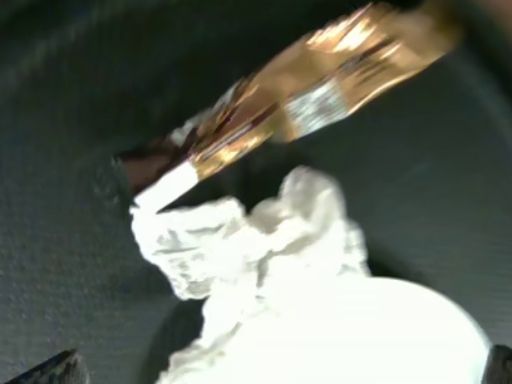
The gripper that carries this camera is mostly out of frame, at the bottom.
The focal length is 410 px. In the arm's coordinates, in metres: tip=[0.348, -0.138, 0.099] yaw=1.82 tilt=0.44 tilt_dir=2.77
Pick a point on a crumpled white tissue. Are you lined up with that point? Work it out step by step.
Crumpled white tissue: at (251, 250)
Spot straight below the gripper: (232, 279)
Offset right in the picture ≈ 0.008 m
Offset up in the picture ≈ 0.015 m
Picture right, in the arm's axes = (cos(yaw), sin(yaw)) = (cos(1.82), sin(1.82)) = (-0.247, 0.969)
Picture up, in the arm's axes = (-sin(yaw), cos(yaw)) = (-0.969, -0.247)
Move = offset right · picture right + offset up · picture up = 0.008 · (-0.247, 0.969) + 0.015 · (-0.969, -0.247) = (-0.017, 0.004) m
Target = tip + move = (0.348, -0.138) + (-0.017, 0.004) = (0.331, -0.134) m
Distance to move = √((-0.017)² + 0.004²) = 0.017 m
Lined up (within 0.02 m)? 0.017 < 0.02, so yes
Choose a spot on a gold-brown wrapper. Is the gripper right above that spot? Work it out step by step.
Gold-brown wrapper: at (301, 92)
Spot straight below the gripper: (232, 279)
Offset right in the picture ≈ 0.029 m
Offset up in the picture ≈ 0.083 m
Picture right, in the arm's axes = (cos(yaw), sin(yaw)) = (cos(1.82), sin(1.82)) = (-0.247, 0.969)
Picture up, in the arm's axes = (-sin(yaw), cos(yaw)) = (-0.969, -0.247)
Move = offset right · picture right + offset up · picture up = 0.029 · (-0.247, 0.969) + 0.083 · (-0.969, -0.247) = (-0.088, 0.008) m
Target = tip + move = (0.348, -0.138) + (-0.088, 0.008) = (0.260, -0.130) m
Distance to move = √((-0.088)² + 0.008²) = 0.088 m
Lined up (within 0.02 m)? 0.088 ≥ 0.02, so no
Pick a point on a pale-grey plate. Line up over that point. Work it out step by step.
Pale-grey plate: at (325, 374)
Spot straight below the gripper: (232, 279)
Offset right in the picture ≈ 0.048 m
Offset up in the picture ≈ -0.055 m
Picture right, in the arm's axes = (cos(yaw), sin(yaw)) = (cos(1.82), sin(1.82)) = (-0.247, 0.969)
Picture up, in the arm's axes = (-sin(yaw), cos(yaw)) = (-0.969, -0.247)
Move = offset right · picture right + offset up · picture up = 0.048 · (-0.247, 0.969) + (-0.055) · (-0.969, -0.247) = (0.041, 0.060) m
Target = tip + move = (0.348, -0.138) + (0.041, 0.060) = (0.389, -0.078) m
Distance to move = √(0.041² + 0.060²) = 0.073 m
Already lined up (within 0.02 m)? 0.073 ≥ 0.02, so no
